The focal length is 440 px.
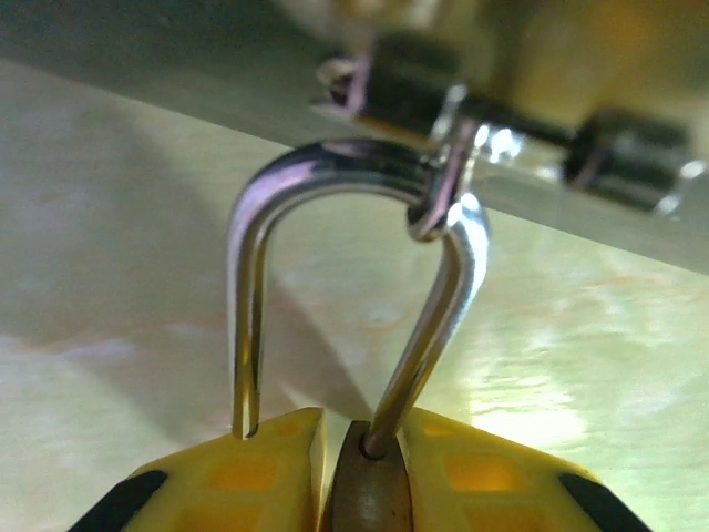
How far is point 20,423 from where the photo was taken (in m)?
0.10

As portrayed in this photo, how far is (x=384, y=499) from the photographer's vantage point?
0.245ft

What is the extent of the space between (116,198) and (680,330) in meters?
0.12

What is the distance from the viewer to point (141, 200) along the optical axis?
0.294 feet

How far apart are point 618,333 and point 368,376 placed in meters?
0.06

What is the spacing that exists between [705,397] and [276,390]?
0.10m

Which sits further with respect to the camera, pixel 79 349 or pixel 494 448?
pixel 79 349

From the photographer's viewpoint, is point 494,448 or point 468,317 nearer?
point 494,448

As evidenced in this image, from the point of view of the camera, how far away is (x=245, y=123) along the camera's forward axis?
8.9 centimetres

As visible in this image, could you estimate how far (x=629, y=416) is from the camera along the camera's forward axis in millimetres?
97

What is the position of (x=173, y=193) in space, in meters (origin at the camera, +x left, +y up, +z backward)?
(0.037, 0.015, -0.090)

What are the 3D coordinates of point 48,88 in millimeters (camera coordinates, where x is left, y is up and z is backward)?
(62, 36, -87)

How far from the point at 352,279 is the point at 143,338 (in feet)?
0.15

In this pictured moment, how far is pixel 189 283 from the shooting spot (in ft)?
0.30

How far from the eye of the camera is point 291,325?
0.306 feet

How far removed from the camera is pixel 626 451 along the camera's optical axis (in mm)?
98

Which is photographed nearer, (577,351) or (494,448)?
(494,448)
